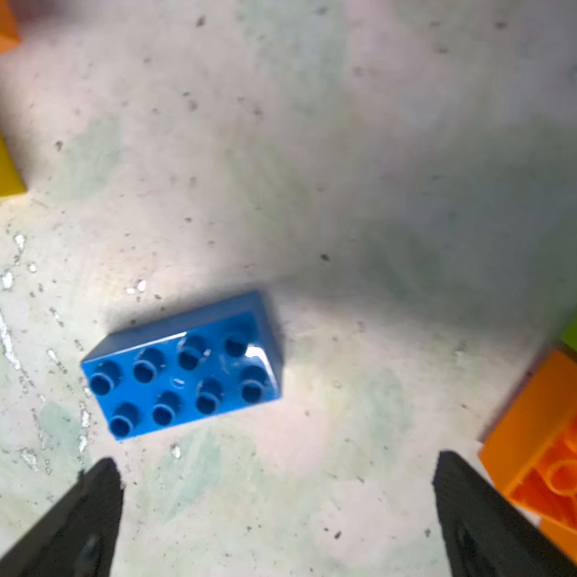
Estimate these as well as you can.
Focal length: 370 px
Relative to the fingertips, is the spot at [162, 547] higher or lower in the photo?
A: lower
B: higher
A: lower
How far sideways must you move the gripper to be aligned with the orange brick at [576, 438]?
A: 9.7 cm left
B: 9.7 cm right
B: 9.7 cm right
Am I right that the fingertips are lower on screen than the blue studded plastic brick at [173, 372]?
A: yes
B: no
A: yes
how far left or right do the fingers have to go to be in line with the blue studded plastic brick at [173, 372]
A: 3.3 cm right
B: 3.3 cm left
B: 3.3 cm left
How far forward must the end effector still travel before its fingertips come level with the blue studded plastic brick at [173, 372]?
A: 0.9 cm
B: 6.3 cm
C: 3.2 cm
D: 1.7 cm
C: 3.2 cm
